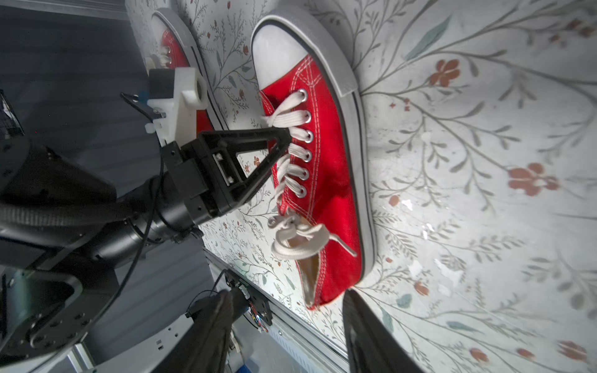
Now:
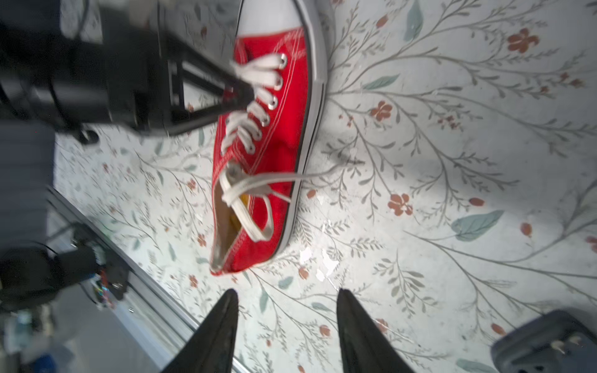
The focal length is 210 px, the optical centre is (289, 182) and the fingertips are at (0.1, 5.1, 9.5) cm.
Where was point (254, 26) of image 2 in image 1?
[267, 77]
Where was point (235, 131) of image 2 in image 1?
[283, 180]
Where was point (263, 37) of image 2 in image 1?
[278, 82]
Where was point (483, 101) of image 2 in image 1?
out of view
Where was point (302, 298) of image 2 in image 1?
[431, 317]
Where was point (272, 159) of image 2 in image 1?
[327, 188]
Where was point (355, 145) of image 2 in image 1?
[426, 129]
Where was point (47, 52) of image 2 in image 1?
[150, 193]
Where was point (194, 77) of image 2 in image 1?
[240, 147]
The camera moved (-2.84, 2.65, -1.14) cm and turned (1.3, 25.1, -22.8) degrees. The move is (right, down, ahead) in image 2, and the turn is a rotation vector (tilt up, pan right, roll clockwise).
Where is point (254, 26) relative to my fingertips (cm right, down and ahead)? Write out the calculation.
Same point in image 1: (267, 77)
Lens distortion: small
Without the rotation = (267, 77) rotated by (-1.3, -25.1, 22.8) degrees = (216, 53)
Shift in x = 216 - 254 = -38 px
Pixels from centre = 216 - 289 = -73 px
Depth = (focal length * move right - pixels from centre * move ahead) / shift = (210 * (-2.84) - (-73) * (-1.14)) / (-38) = (-596.4 - 83.22) / (-38) = -679.62 / (-38) = 17.9 cm
Right of the camera ≈ -3.0 cm
Down from the camera ≈ -12.5 cm
From the fingertips = (right, down, depth) - fingertips = (-3.0, -12.5, 17.9) - (0.1, 5.1, 9.5) = (-3.1, -17.6, 8.4) cm
Between the fingers? no
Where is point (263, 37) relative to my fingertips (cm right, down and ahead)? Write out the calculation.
Same point in image 1: (278, 82)
Lens distortion: small
Without the rotation = (278, 82) rotated by (-1.3, -25.1, 22.8) degrees = (225, 65)
Shift in x = 225 - 263 = -38 px
Pixels from centre = 225 - 289 = -64 px
Depth = (focal length * move right - pixels from centre * move ahead) / shift = (210 * (-2.84) - (-64) * (-1.14)) / (-38) = (-596.4 - 72.96) / (-38) = -669.36 / (-38) = 17.6 cm
Right of the camera ≈ -2.2 cm
Down from the camera ≈ -11.4 cm
From the fingertips = (right, down, depth) - fingertips = (-2.2, -11.4, 17.6) - (0.1, 5.1, 9.5) = (-2.3, -16.5, 8.1) cm
Between the fingers? no
